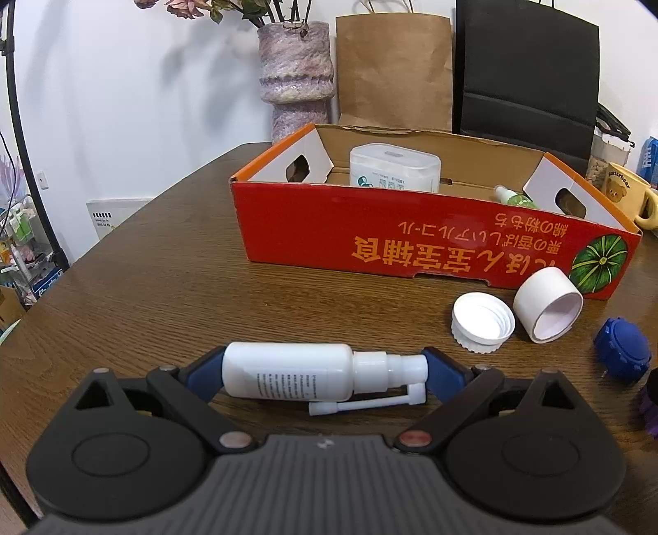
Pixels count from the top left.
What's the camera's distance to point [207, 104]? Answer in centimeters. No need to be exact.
Approximately 61 centimeters.
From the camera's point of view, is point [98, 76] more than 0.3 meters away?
Yes.
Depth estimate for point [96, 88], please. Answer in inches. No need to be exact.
Approximately 24 inches.
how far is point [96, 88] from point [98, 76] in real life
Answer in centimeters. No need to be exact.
Approximately 4 centimeters.
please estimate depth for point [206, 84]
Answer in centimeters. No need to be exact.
Approximately 58 centimeters.
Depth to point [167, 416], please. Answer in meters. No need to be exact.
Approximately 0.07 meters.
